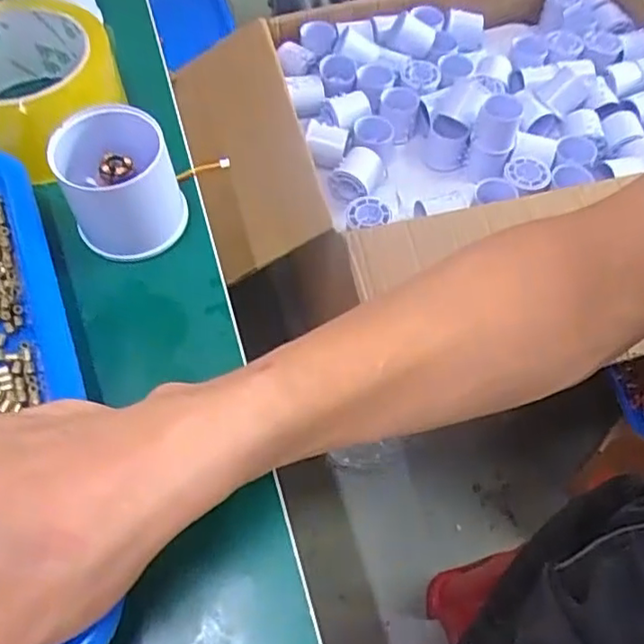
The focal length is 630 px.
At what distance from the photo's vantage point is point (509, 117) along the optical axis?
0.747 meters

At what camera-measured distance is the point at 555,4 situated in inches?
33.96

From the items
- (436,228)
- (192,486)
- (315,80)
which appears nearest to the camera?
(192,486)

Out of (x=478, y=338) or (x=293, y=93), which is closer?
(x=478, y=338)

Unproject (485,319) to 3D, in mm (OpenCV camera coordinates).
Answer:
(68, -1, 261)

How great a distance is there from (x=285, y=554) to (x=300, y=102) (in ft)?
2.331

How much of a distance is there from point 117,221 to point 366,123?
53.9 cm

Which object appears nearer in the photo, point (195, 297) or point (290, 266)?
point (195, 297)

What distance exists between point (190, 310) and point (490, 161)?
0.590m

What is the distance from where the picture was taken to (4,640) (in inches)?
7.18

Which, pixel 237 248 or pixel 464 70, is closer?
pixel 237 248

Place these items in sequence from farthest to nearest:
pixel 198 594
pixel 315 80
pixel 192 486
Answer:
pixel 315 80, pixel 198 594, pixel 192 486

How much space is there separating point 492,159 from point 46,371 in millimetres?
650

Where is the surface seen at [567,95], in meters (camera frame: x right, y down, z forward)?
(0.311, -0.287, 0.800)

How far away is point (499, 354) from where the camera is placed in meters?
0.261

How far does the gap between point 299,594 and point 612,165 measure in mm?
693

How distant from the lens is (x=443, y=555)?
946 mm

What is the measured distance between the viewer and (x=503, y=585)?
0.477 meters

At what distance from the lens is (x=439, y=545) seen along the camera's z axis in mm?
946

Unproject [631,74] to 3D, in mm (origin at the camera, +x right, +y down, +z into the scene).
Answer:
(402, -322, 818)

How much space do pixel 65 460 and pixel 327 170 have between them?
25.39 inches

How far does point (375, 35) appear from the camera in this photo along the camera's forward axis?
2.915ft

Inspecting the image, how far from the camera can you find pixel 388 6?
86.5 centimetres
